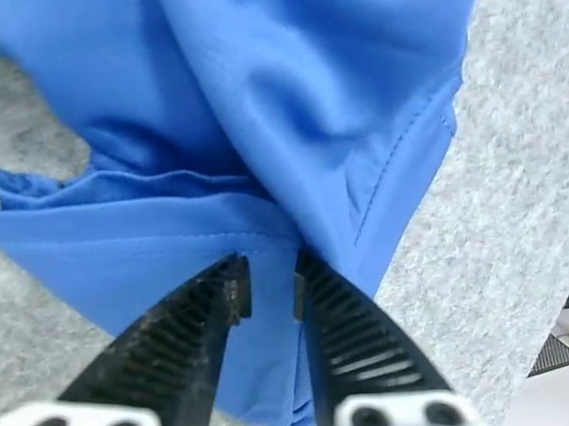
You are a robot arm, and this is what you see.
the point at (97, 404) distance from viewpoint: 3.1 inches
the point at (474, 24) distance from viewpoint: 7.2 inches
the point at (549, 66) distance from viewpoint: 8.2 inches
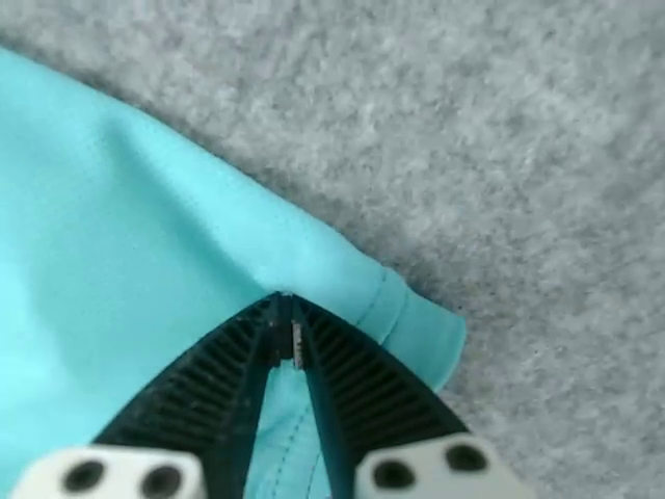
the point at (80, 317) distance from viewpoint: 4.5 inches
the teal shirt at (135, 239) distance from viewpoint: 4.2 inches
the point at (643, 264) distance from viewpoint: 4.5 inches
